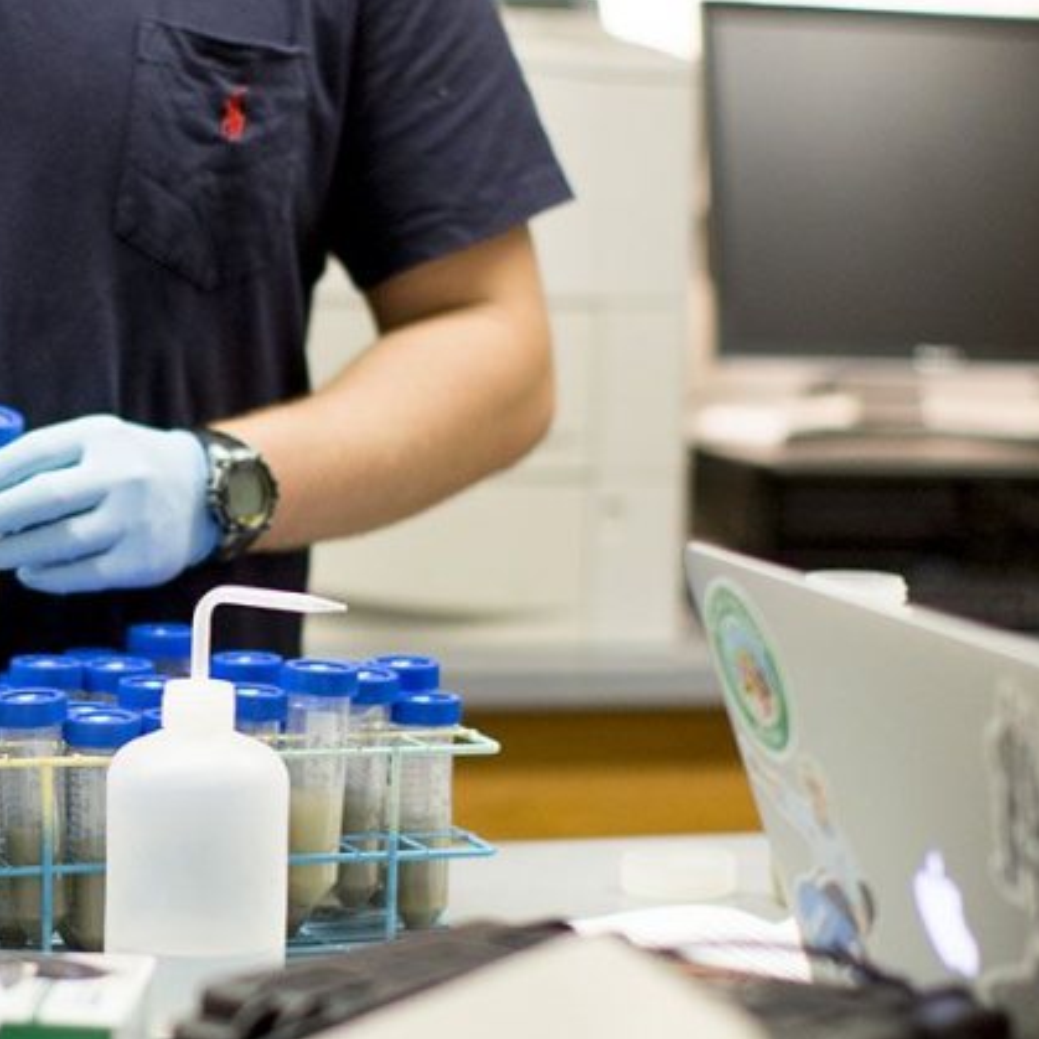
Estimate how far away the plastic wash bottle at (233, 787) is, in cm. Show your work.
Endpoints: (239, 584), (166, 1031)
Actual size ≈ 18.2 cm
Size in pixels = √((239 − 166)² + (1031 − 584)²) = 453 px
Focal length ≈ 2830 px
Distance = focal length × actual size / size in pixels = 2830 × 18.2 / 453 = 113.7 cm
